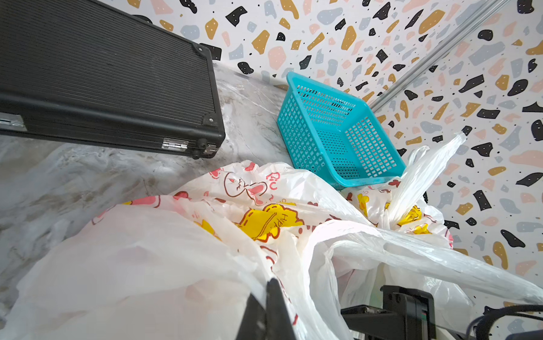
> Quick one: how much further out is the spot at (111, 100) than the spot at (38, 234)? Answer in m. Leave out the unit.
0.039
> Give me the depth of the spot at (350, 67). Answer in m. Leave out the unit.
0.643
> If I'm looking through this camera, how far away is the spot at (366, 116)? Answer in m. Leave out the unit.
0.618
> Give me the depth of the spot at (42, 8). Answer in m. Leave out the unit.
0.234
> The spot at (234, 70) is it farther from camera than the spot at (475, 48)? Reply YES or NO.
NO
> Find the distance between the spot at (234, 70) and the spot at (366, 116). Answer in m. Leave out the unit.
0.399
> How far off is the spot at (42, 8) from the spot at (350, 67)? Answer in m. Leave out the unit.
0.665
